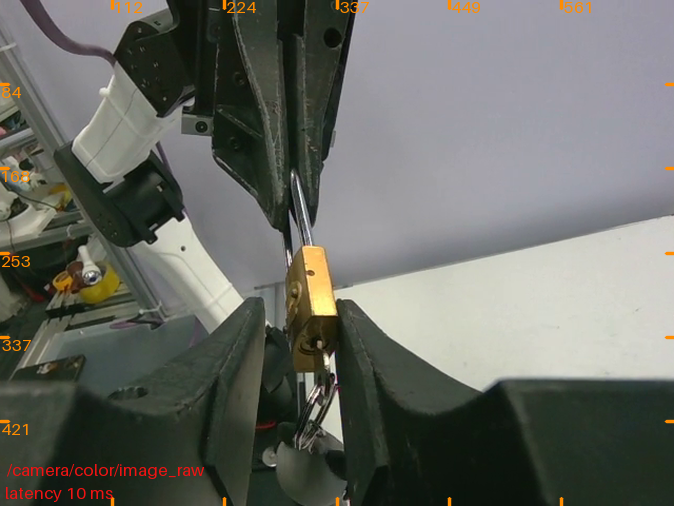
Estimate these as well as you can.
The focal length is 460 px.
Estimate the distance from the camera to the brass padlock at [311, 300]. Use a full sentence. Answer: The z-distance from the camera to the brass padlock at [311, 300] is 4.8 inches.
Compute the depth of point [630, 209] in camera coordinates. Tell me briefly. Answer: In camera coordinates, point [630, 209] has a depth of 35.4 inches.
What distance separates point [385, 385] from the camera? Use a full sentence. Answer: The estimated depth of point [385, 385] from the camera is 3.1 inches.
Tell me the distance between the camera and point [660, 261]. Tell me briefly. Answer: The camera is separated from point [660, 261] by 30.6 inches.
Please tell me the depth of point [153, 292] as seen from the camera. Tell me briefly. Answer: Measured from the camera, point [153, 292] is 35.2 inches away.
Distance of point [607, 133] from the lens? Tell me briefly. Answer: The range from the camera to point [607, 133] is 31.5 inches.
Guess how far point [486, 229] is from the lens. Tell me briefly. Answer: From the lens, point [486, 229] is about 35.0 inches away.
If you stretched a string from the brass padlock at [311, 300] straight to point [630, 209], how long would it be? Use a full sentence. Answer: Going straight from the brass padlock at [311, 300] to point [630, 209] covers 37.9 inches.
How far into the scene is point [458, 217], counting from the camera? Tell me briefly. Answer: The image puts point [458, 217] at a depth of 34.2 inches.
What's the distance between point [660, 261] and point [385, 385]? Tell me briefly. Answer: Going straight from point [660, 261] to point [385, 385] covers 34.3 inches.
